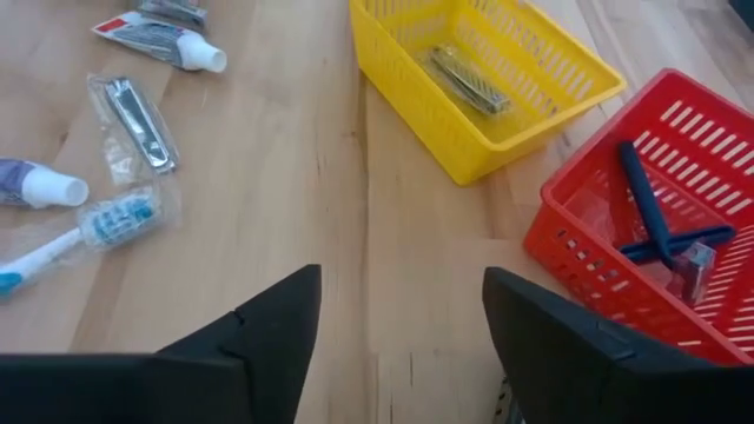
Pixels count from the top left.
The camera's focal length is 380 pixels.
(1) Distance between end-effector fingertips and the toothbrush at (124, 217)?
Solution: 16.4 centimeters.
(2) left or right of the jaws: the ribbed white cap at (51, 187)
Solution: Left.
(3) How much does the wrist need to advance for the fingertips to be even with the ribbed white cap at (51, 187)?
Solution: 8.9 centimeters.
